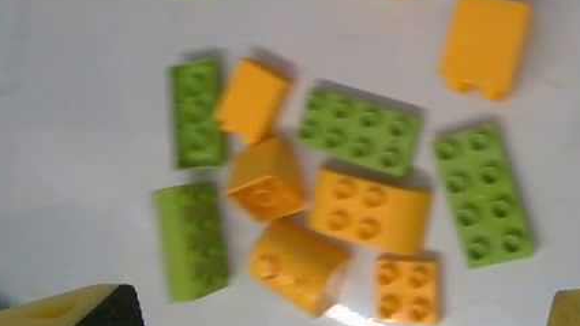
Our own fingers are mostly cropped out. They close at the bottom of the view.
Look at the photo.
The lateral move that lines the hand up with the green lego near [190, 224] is 3 in to the left.
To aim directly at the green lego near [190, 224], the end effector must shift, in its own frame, down.
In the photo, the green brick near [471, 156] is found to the right of the gripper.
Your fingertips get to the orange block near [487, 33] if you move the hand 2 in to the right, 0 in up and 6 in forward.
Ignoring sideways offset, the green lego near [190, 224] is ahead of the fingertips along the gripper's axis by 7 in.
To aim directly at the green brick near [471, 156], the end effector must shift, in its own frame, down.
